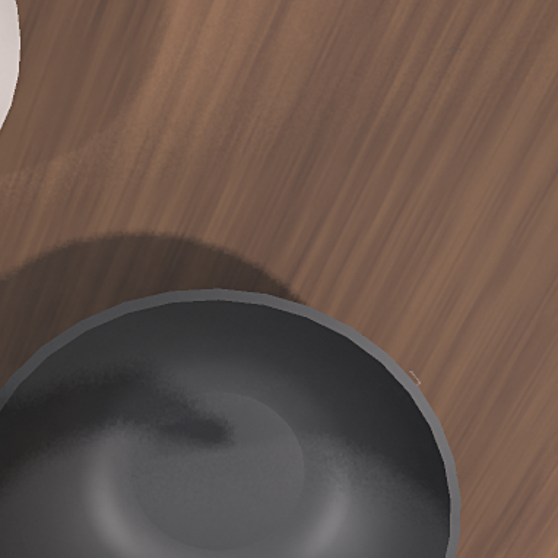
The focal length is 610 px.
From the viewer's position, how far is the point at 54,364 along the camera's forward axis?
0.17m

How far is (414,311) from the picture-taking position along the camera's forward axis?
208mm

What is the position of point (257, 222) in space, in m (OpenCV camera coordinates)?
(-0.007, -0.018, 0.199)

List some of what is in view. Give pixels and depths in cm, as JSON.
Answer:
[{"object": "bowl", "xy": [205, 510], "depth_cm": 21.0}]

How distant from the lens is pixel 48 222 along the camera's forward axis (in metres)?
0.20

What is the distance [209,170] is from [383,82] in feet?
0.20

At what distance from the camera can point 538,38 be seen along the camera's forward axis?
196 mm

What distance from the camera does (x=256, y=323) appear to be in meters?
0.18

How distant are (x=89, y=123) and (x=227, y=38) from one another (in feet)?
0.16

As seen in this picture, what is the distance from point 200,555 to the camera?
0.21 meters

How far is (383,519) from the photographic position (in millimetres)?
198

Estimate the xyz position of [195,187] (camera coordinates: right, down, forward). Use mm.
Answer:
(-27, -29, 196)

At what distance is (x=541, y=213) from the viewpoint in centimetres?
20.5
